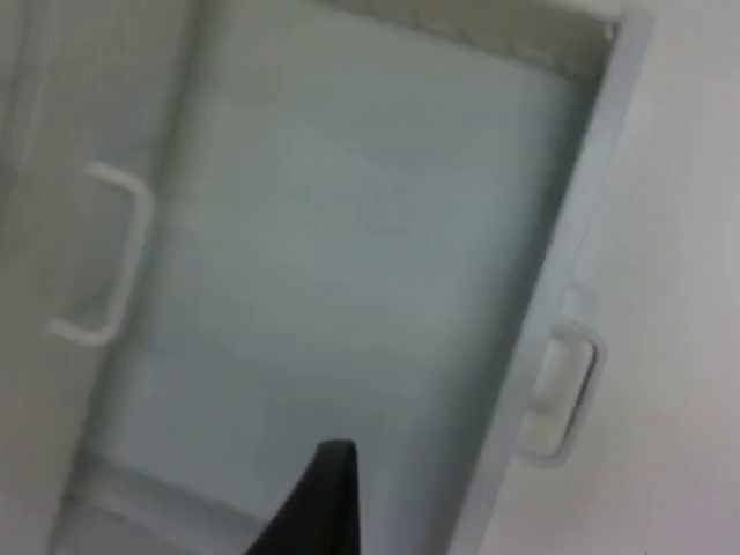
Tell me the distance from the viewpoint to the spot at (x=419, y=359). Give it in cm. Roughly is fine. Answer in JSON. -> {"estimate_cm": 38}
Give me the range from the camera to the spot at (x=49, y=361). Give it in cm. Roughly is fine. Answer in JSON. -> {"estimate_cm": 29}
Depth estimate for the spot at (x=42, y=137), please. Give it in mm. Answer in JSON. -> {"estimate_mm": 255}
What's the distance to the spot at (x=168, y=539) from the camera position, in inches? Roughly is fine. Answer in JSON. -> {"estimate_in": 17}
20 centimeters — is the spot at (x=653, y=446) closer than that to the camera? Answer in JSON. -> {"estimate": false}
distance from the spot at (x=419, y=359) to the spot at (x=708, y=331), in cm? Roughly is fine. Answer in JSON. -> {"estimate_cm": 14}
